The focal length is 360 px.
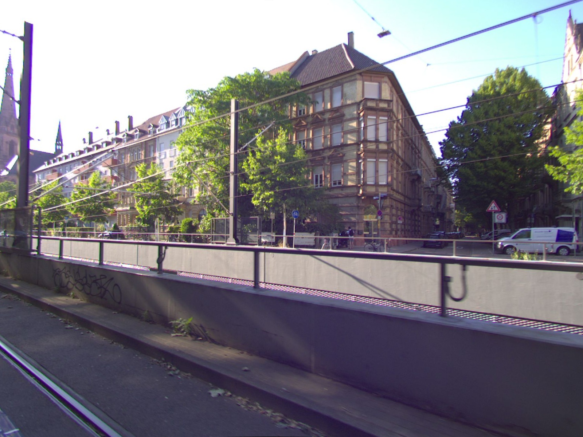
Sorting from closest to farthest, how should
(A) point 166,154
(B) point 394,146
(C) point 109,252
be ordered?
(C) point 109,252 < (B) point 394,146 < (A) point 166,154

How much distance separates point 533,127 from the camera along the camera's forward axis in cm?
3661

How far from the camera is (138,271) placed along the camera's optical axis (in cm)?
2036

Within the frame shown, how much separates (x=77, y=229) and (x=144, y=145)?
894 inches

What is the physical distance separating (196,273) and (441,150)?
3472 cm

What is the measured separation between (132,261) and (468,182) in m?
32.7

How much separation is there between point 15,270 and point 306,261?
8730 mm

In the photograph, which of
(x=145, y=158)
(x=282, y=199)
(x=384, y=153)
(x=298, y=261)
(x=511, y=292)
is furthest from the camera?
(x=145, y=158)

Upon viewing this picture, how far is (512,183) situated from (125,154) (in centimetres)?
5476

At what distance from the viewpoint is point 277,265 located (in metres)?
14.0

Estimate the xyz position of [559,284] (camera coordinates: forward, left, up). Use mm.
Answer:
(8710, -6144, -1486)

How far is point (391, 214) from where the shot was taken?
36490 mm

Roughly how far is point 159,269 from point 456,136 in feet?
112

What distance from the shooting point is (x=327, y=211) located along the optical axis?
31767 mm

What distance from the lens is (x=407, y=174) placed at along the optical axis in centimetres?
4489

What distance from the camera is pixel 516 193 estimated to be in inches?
1538

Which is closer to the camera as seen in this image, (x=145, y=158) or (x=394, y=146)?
(x=394, y=146)

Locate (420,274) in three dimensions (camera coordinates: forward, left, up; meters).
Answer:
(10.68, -3.69, -1.56)

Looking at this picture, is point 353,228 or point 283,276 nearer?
point 283,276

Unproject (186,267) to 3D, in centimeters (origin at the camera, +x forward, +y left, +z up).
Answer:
(1763, 519, -235)

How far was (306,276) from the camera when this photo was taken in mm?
13106

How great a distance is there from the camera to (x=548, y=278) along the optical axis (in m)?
8.87

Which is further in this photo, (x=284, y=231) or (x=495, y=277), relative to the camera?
(x=284, y=231)
